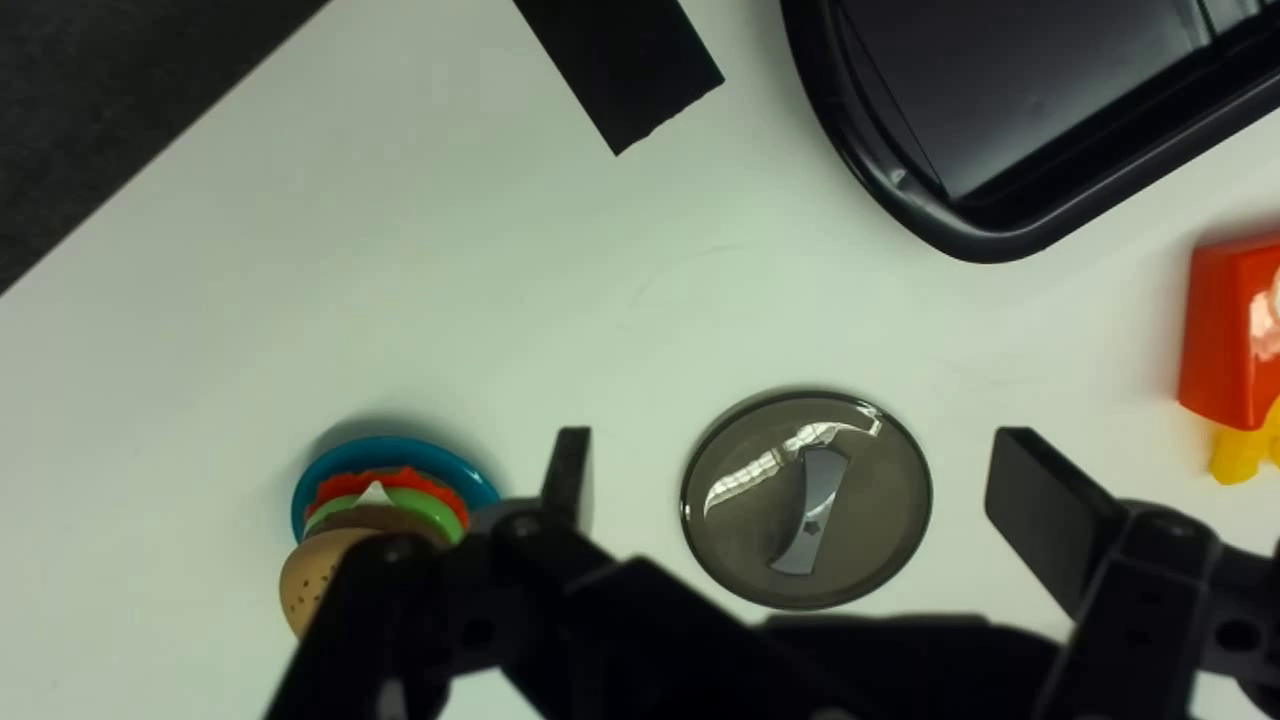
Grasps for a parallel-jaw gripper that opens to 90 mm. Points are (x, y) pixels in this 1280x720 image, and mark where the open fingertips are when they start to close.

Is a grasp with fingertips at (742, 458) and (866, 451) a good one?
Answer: No

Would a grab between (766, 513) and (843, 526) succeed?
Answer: Yes

